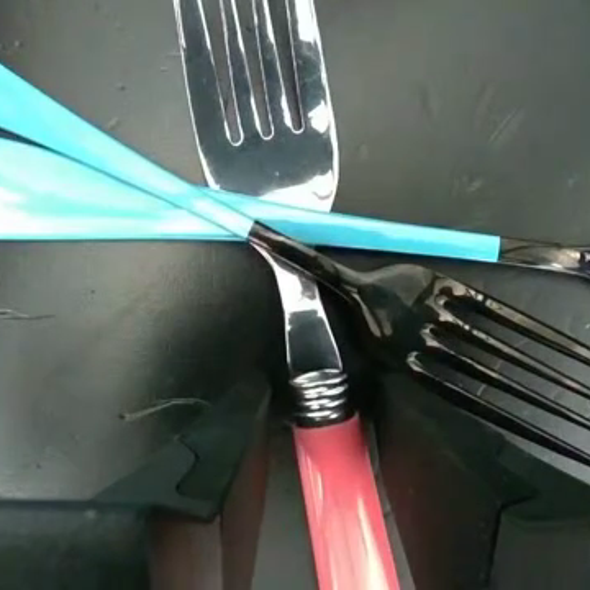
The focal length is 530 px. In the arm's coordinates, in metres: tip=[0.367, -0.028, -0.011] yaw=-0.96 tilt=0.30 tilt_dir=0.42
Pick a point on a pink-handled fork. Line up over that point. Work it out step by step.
Pink-handled fork: at (307, 351)
Going straight down, the gripper lands at: (319, 393)
Gap right in the image ≈ -0.003 m
Gap up in the image ≈ 0.011 m
Image right, in the arm's axes = (cos(yaw), sin(yaw)) = (cos(-0.96), sin(-0.96)) = (0.574, -0.819)
Image up, in the arm's axes = (-sin(yaw), cos(yaw)) = (0.819, 0.574)
Move = gap right × image right + gap up × image up = -0.003 × (0.574, -0.819) + 0.011 × (0.819, 0.574) = (0.007, 0.009) m
Target = tip + move = (0.367, -0.028) + (0.007, 0.009) = (0.374, -0.019) m
Distance to move = √(0.007² + 0.009²) = 0.011 m
Lined up to begin with (within 0.02 m)? 0.011 < 0.02, so yes
